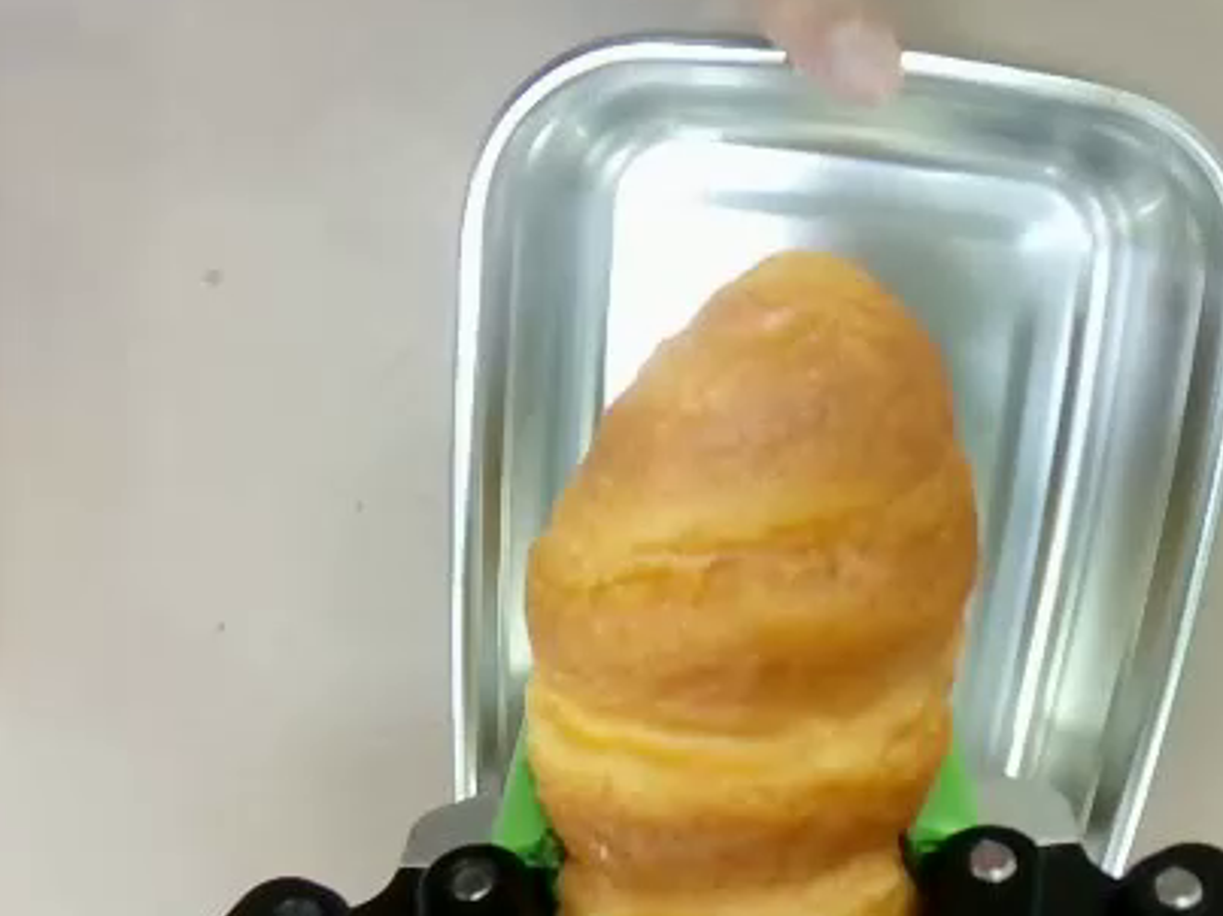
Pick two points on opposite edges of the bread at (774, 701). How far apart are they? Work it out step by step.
True size ≈ 4.2 cm
Edge pixels: (535, 665), (946, 727)
Size in pixels = √((946 − 535)² + (727 − 665)²) = 416 px
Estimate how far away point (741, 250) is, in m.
0.218
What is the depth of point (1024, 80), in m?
0.159
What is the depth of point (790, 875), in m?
0.100
